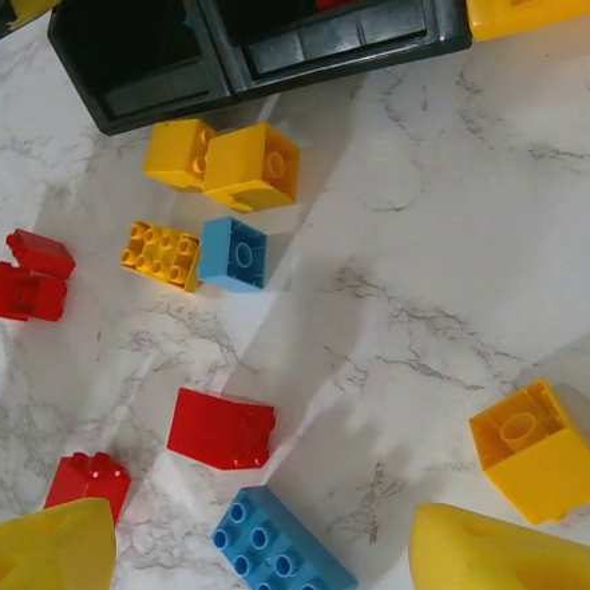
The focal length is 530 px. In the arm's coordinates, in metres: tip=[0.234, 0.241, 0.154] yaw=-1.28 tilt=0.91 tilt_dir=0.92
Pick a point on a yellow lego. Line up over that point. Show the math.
Yellow lego: at (541, 448)
Spot straight below the gripper: (484, 496)
Error right in the picture: about 0.027 m
Error up in the picture: about 0.017 m
Picture right, in the arm's axes = (cos(yaw), sin(yaw)) = (cos(-1.28), sin(-1.28)) = (0.287, -0.958)
Picture up, in the arm's axes = (-sin(yaw), cos(yaw)) = (0.958, 0.287)
Move = error right * picture right + error up * picture up = 0.027 * (0.287, -0.958) + 0.017 * (0.958, 0.287) = (0.024, -0.021) m
Target = tip + move = (0.234, 0.241) + (0.024, -0.021) = (0.258, 0.220) m
Distance to move = sqrt(0.024^2 + (-0.021)^2) = 0.032 m
Lined up before the move (within 0.02 m)? 0.032 >= 0.02, so no
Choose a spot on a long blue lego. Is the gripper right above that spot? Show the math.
Long blue lego: at (280, 562)
Spot straight below the gripper: (484, 496)
Error right in the picture: about -0.081 m
Error up in the picture: about -0.028 m
Picture right, in the arm's axes = (cos(yaw), sin(yaw)) = (cos(-1.28), sin(-1.28)) = (0.287, -0.958)
Picture up, in the arm's axes = (-sin(yaw), cos(yaw)) = (0.958, 0.287)
Move = error right * picture right + error up * picture up = -0.081 * (0.287, -0.958) + (-0.028) * (0.958, 0.287) = (-0.050, 0.070) m
Target = tip + move = (0.234, 0.241) + (-0.050, 0.070) = (0.184, 0.311) m
Distance to move = sqrt((-0.050)^2 + 0.070^2) = 0.086 m
Lined up (within 0.02 m)? 0.086 >= 0.02, so no
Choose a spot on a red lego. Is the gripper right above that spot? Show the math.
Red lego: at (221, 428)
Spot straight below the gripper: (484, 496)
Error right in the picture: about -0.105 m
Error up in the picture: about 0.028 m
Picture right, in the arm's axes = (cos(yaw), sin(yaw)) = (cos(-1.28), sin(-1.28)) = (0.287, -0.958)
Picture up, in the arm's axes = (-sin(yaw), cos(yaw)) = (0.958, 0.287)
Move = error right * picture right + error up * picture up = -0.105 * (0.287, -0.958) + 0.028 * (0.958, 0.287) = (-0.003, 0.109) m
Target = tip + move = (0.234, 0.241) + (-0.003, 0.109) = (0.231, 0.350) m
Distance to move = sqrt((-0.003)^2 + 0.109^2) = 0.109 m
Lined up (within 0.02 m)? 0.109 >= 0.02, so no
